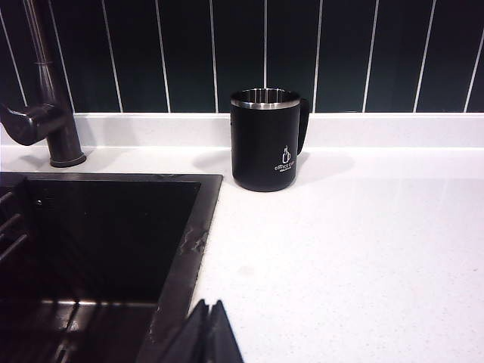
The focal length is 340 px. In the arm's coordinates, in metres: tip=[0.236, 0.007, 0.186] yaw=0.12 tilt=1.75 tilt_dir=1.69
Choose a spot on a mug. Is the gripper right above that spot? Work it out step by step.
Mug: pixel (269, 117)
Spot straight below the gripper: below the picture
Error right in the picture ≈ 0.028 m
Error up in the picture ≈ 0.300 m
Picture right, in the arm's axes = (cos(yaw), sin(yaw)) = (cos(0.12), sin(0.12)) = (0.993, 0.120)
Picture up, in the arm's axes = (-sin(yaw), cos(yaw)) = (-0.120, 0.993)
Move = error right · picture right + error up · picture up = 0.028 · (0.993, 0.120) + 0.300 · (-0.120, 0.993) = (-0.008, 0.301) m
Goal = tip + move = (0.236, 0.007) + (-0.008, 0.301) = (0.228, 0.308) m
Length of the move = √((-0.008)² + 0.301²) = 0.301 m
Lined up (within 0.02 m)? 0.301 ≥ 0.02, so no
